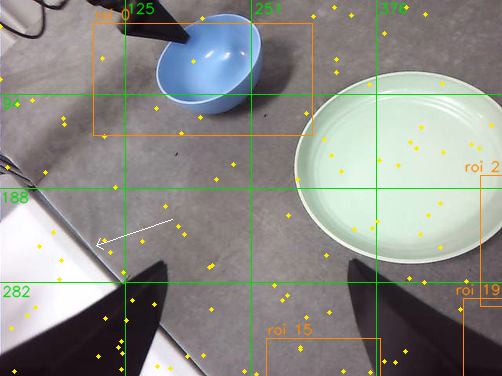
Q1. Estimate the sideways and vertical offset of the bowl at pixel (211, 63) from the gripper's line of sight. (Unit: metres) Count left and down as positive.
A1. 0.062, -0.055

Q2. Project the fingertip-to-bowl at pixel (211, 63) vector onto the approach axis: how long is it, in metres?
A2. 0.404

